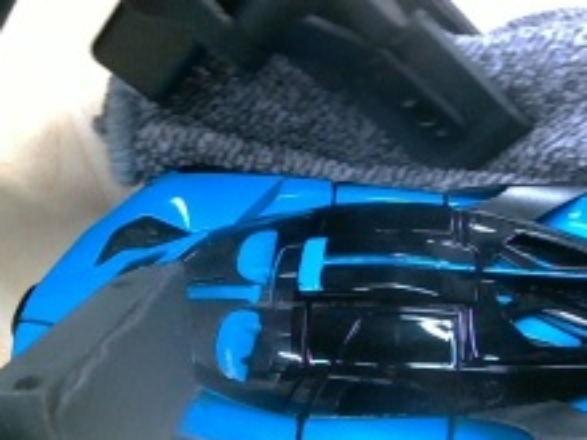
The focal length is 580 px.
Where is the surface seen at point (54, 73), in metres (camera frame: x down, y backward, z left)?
(-0.049, -0.215, 0.080)

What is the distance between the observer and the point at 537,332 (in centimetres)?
9.1

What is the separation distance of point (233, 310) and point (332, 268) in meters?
0.021

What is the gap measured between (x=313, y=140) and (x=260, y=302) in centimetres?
4.3

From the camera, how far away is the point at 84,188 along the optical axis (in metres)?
0.173

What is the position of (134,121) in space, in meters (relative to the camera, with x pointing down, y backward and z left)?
(-0.021, -0.136, 0.034)

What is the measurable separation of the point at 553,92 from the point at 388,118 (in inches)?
1.51

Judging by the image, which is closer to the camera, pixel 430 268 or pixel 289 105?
pixel 430 268

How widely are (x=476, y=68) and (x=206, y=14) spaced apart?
0.194 feet

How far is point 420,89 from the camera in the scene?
0.387ft

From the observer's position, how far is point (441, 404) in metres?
0.089

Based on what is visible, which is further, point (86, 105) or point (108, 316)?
point (86, 105)

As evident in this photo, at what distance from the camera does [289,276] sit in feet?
0.340

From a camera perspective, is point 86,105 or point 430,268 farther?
point 86,105

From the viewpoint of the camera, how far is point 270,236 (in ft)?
0.392

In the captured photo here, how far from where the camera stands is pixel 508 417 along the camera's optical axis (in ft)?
0.280

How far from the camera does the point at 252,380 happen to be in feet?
0.322

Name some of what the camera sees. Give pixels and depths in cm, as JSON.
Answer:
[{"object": "car", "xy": [393, 340], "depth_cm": 9.2}]
